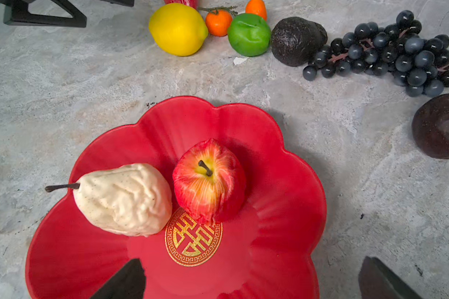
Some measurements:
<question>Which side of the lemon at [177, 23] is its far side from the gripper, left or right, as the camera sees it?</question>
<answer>left</answer>
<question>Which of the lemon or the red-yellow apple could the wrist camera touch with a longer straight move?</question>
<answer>the lemon</answer>
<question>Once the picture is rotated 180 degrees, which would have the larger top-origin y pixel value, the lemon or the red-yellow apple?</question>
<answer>the lemon</answer>
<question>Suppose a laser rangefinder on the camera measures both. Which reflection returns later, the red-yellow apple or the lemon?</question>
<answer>the lemon</answer>
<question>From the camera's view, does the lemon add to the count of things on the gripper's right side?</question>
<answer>no</answer>
